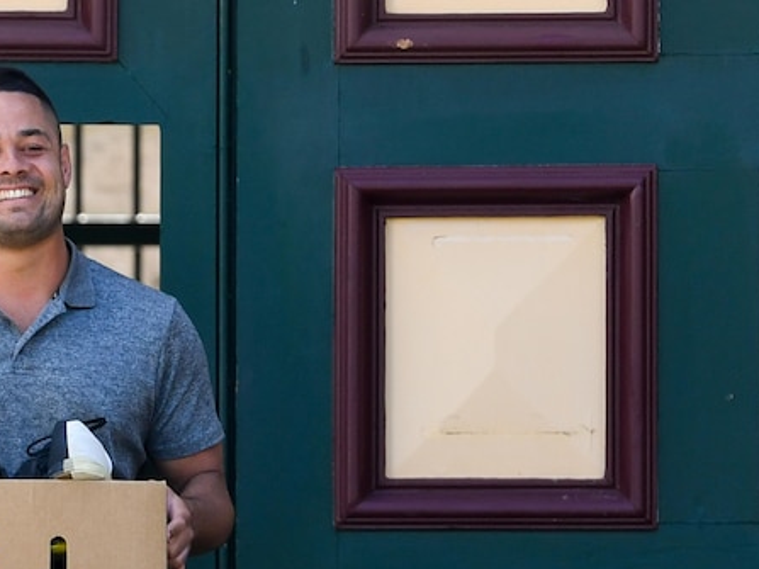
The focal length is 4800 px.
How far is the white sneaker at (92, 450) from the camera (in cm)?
724.2
